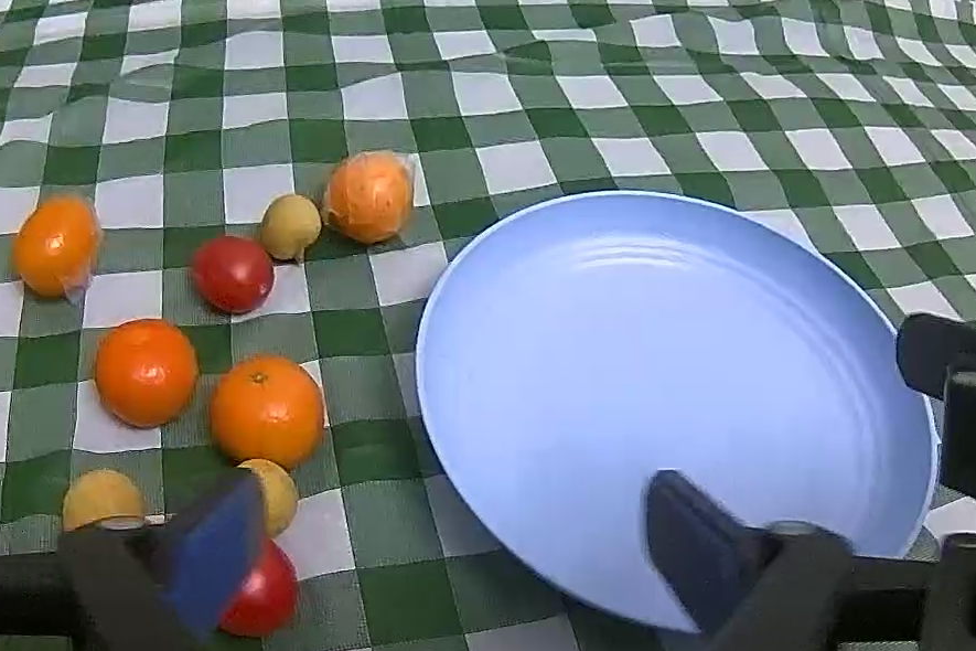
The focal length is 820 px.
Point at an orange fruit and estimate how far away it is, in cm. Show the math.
Position in the image: (263, 404)
Edges: (211, 402), (322, 419)
Size in the image = √((322 − 211)² + (419 − 402)²) = 112 px
True size ≈ 3.8 cm
Depth = focal length × true size / size in the image = 820 × 3.8 / 112 = 27.8 cm
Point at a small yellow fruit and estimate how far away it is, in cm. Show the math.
Position in the image: (288, 488)
Edges: (261, 459), (288, 525)
Size in the image = √((288 − 261)² + (525 − 459)²) = 71 px
True size ≈ 2.3 cm
Depth = focal length × true size / size in the image = 820 × 2.3 / 71 = 26.6 cm
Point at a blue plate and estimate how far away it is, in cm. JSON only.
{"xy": [606, 339], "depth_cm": 32.2}
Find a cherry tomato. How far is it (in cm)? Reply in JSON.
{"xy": [263, 612], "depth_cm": 21.9}
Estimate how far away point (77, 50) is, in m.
0.44
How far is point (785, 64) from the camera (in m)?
0.50
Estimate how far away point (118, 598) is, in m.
0.08
